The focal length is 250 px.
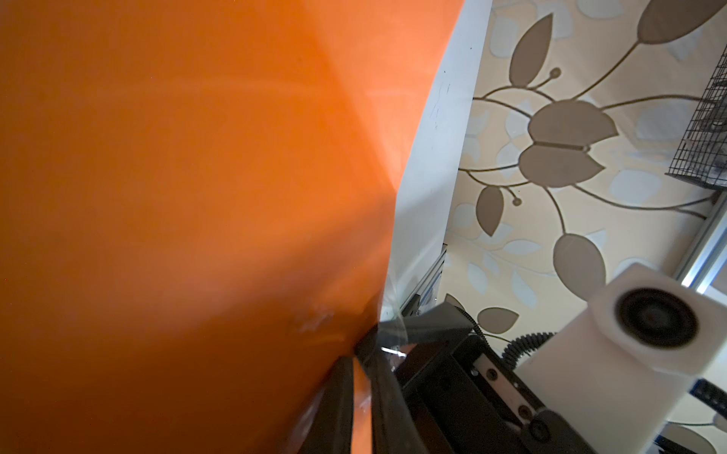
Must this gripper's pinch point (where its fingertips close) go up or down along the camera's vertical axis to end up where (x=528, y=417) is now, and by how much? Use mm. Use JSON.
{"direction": "down", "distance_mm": 37}

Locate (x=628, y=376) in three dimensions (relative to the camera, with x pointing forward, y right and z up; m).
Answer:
(0.112, 0.119, -0.063)

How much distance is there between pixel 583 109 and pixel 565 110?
2.7 cm

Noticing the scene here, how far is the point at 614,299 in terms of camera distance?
0.12m

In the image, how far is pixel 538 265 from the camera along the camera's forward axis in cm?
55.4

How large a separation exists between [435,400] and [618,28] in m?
0.59

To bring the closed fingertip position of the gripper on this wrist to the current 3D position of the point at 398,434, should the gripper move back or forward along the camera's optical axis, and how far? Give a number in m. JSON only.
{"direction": "back", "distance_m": 0.034}

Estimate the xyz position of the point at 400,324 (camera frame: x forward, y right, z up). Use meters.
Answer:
(0.112, 0.017, -0.041)

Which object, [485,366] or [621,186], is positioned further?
[621,186]

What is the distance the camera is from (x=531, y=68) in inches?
18.67

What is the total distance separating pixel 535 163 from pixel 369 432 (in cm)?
56.2

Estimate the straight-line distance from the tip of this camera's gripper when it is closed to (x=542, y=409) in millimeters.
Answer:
92

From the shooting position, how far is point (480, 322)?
66.4 cm

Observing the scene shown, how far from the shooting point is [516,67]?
48.6 centimetres

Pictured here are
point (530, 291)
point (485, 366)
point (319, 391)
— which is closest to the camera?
point (319, 391)

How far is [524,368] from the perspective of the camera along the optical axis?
0.14 metres

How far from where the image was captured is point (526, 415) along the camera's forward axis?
12.6 centimetres

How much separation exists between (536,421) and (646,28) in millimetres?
580

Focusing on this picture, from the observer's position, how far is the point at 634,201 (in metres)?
0.44

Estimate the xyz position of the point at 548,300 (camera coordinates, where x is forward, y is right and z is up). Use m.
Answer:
(0.561, 0.413, -0.155)

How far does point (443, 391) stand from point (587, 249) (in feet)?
1.76

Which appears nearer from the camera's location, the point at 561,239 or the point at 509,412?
the point at 509,412

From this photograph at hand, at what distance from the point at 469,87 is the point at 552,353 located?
42.7 cm

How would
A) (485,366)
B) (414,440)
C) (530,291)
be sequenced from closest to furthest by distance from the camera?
(414,440) → (485,366) → (530,291)

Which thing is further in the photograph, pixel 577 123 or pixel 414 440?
pixel 577 123

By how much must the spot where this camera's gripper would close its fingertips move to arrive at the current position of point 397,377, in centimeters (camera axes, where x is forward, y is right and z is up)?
(3.6, 1.9, -2.2)

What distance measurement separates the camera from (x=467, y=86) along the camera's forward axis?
0.42m
